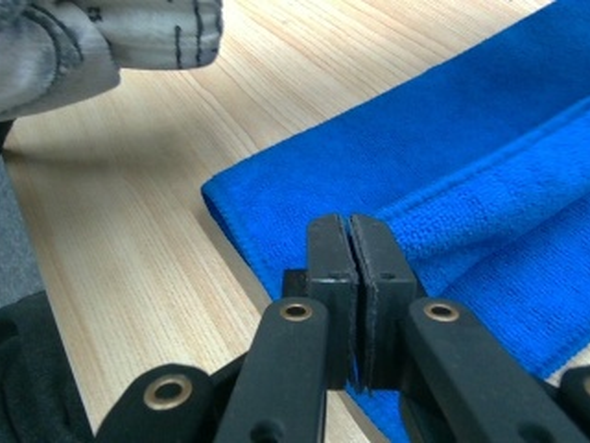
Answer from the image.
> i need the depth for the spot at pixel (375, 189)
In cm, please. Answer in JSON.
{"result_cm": 18.4}
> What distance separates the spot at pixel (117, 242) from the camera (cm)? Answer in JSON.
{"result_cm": 19.0}
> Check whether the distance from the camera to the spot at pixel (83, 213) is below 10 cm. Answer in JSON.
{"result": false}
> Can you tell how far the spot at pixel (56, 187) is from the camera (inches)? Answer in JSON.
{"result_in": 8.4}
